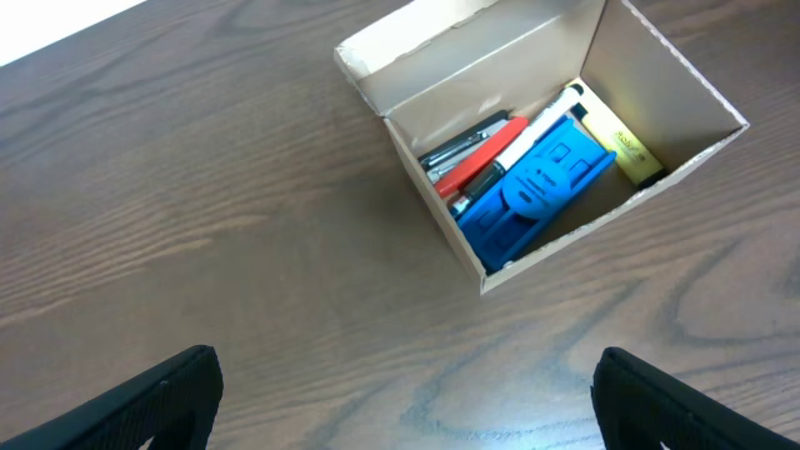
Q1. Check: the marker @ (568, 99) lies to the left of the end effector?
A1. No.

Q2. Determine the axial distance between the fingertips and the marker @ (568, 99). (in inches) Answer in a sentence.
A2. Only counting the approach direction, the marker @ (568, 99) is forward of the fingertip plane by 11.6 inches.

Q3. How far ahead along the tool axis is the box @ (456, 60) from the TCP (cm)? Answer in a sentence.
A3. The fingertips would come level with the box @ (456, 60) after a forward move of 24.6 centimetres.

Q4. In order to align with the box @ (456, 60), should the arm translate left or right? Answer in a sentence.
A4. Compared with the jaws, the box @ (456, 60) is off to the right.

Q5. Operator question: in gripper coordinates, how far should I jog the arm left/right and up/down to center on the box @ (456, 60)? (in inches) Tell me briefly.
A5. You'd move 1.5 inches to the right and 2.0 inches up.

